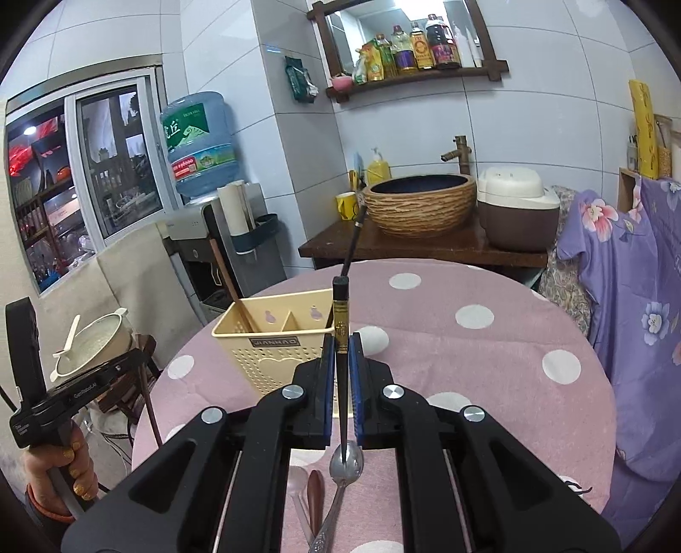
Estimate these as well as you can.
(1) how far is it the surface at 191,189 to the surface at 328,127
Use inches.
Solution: 24.7 in
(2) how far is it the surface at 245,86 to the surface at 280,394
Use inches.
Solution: 40.8 in
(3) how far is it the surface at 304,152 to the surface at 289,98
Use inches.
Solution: 8.8 in
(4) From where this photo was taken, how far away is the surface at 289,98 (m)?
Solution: 0.794 m from the camera.
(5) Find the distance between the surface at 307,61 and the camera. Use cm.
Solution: I'd say 83.7 cm.
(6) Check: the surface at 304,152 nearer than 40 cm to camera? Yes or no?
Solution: no
